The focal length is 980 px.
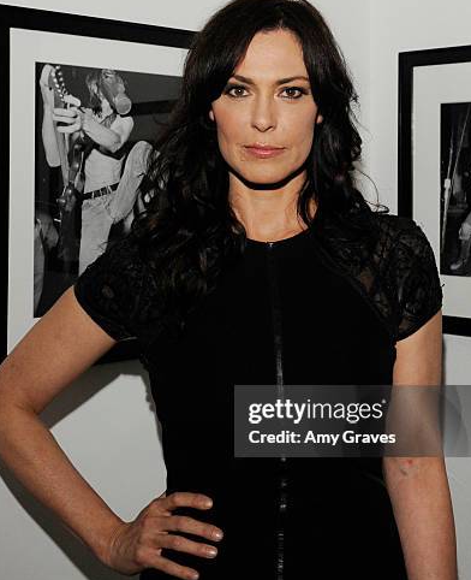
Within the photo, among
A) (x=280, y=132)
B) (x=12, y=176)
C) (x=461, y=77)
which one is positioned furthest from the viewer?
(x=461, y=77)

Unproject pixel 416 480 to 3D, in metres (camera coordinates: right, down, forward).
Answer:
(0.25, 0.26, 1.35)

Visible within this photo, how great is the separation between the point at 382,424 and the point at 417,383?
0.29 ft

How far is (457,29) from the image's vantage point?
6.42 ft

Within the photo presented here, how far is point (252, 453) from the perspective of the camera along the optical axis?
1322 millimetres

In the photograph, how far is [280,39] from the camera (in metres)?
1.30

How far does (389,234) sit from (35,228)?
0.58 m

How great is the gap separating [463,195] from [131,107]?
2.21ft

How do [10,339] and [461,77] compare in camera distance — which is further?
[461,77]

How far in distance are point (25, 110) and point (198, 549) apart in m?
0.74

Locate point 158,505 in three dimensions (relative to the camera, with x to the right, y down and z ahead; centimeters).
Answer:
(-10, 29, 132)

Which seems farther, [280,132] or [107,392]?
[107,392]

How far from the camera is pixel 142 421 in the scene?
1.83 metres

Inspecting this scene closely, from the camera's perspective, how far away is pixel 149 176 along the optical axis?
146 cm

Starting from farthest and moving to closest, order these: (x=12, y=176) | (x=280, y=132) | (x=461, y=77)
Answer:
(x=461, y=77) > (x=12, y=176) > (x=280, y=132)

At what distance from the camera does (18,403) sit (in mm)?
1415

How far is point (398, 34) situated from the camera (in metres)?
2.09

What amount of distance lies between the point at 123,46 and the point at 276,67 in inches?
19.2

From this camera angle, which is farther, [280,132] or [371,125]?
[371,125]

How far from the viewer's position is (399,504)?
1.36 m

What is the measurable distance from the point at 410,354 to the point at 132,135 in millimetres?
666

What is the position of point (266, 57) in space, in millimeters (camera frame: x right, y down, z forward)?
(40, -306, 1291)

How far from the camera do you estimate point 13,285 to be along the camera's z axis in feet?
5.15
